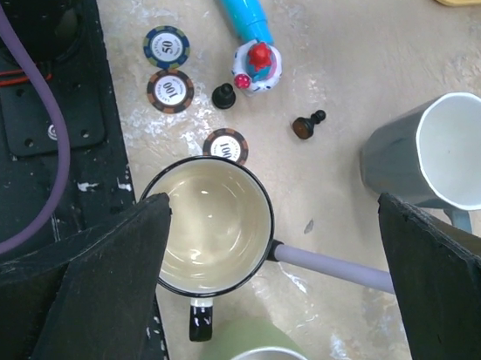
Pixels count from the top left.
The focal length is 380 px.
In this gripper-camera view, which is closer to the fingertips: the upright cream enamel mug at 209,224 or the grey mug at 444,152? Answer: The upright cream enamel mug
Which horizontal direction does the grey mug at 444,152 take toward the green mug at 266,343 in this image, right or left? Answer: Left
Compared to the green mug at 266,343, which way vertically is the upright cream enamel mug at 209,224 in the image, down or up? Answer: Up
